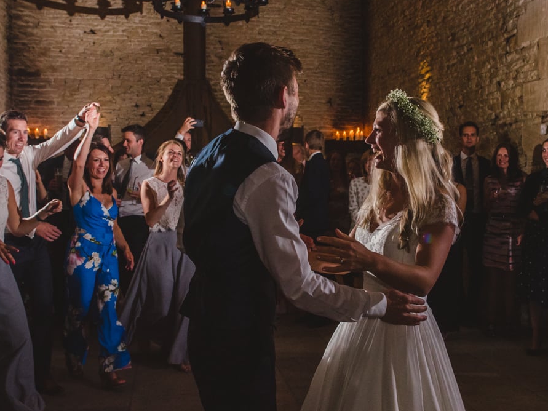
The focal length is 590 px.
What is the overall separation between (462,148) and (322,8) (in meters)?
6.01

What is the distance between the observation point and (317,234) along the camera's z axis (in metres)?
5.73

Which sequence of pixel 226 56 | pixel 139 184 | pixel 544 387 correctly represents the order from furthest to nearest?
pixel 226 56 → pixel 139 184 → pixel 544 387

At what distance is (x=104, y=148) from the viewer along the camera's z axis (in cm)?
447

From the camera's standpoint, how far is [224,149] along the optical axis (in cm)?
171

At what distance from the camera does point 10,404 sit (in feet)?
10.2

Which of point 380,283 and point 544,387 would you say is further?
point 544,387

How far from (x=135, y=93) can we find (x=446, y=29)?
5720 mm

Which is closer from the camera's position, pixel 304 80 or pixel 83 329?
pixel 83 329

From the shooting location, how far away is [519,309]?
529cm

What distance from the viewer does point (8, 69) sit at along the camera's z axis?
1045cm

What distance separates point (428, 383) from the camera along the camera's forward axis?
1836mm

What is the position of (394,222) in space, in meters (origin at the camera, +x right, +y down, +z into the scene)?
(0.43, 0.06, 2.08)

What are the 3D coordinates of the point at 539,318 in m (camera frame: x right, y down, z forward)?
(2.11, 0.89, 4.53)

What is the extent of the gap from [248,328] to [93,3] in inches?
407

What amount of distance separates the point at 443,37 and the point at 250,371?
23.5 feet

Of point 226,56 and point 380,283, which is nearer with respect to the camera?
point 380,283

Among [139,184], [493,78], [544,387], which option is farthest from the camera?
[493,78]

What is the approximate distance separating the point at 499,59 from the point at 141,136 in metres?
3.93

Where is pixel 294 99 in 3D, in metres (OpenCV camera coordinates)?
(0.07, -0.33, 1.83)

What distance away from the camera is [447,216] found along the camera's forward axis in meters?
1.93

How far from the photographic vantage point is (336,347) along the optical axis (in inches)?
79.7

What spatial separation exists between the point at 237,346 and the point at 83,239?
2.52 m
